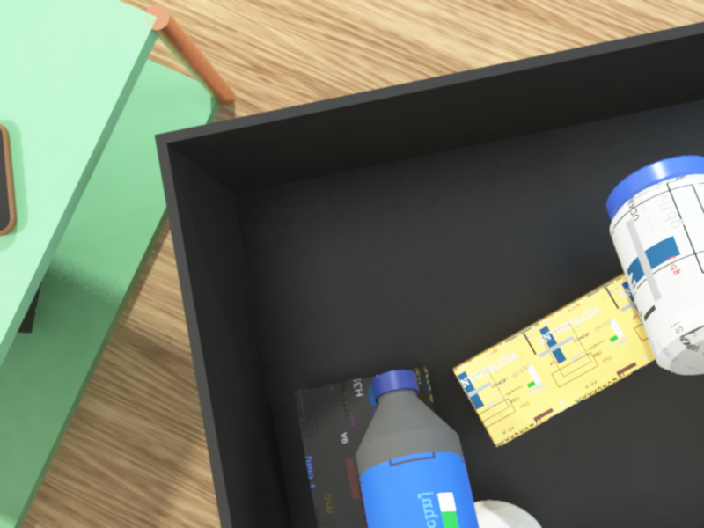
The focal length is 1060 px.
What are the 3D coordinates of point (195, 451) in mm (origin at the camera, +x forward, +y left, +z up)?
(888, 131, -157)

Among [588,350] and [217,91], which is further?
[217,91]

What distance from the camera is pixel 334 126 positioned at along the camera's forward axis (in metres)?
0.73

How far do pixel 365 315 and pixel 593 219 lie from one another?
0.667 feet

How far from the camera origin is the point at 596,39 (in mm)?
887

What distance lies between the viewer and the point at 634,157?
0.87 metres

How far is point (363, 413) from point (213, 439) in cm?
16.1

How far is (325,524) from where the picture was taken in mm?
808

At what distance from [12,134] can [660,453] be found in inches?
21.60

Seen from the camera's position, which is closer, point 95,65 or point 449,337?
point 95,65

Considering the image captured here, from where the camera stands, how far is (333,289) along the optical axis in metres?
0.89

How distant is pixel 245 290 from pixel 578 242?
0.28 meters

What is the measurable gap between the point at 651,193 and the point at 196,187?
0.31 metres

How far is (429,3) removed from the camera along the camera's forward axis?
903 mm

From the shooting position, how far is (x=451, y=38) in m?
0.90

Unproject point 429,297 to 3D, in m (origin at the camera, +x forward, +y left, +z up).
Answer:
(0.878, -0.064, -0.028)

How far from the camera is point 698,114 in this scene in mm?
871

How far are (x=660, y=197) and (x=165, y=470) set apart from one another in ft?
1.54

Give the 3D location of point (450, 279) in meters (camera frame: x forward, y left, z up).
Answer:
(0.878, -0.081, -0.013)

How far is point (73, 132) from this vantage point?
69.7 centimetres
